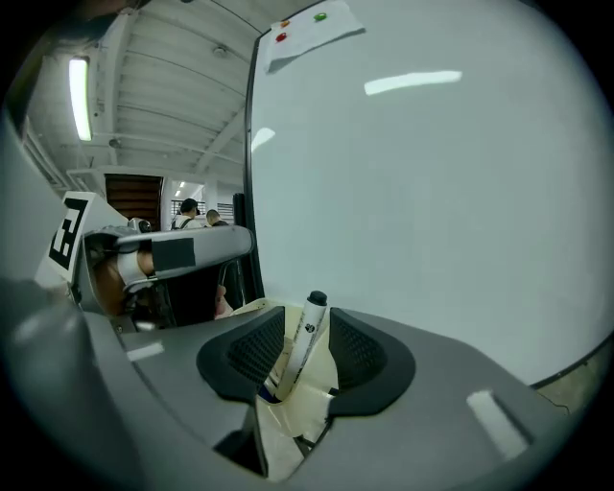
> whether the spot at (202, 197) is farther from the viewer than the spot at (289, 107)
Yes.
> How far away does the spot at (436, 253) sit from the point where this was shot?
9.7 cm.
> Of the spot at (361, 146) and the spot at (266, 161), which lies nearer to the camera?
The spot at (361, 146).
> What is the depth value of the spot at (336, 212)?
14.0 cm.
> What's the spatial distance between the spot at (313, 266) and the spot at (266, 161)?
15.4 cm.
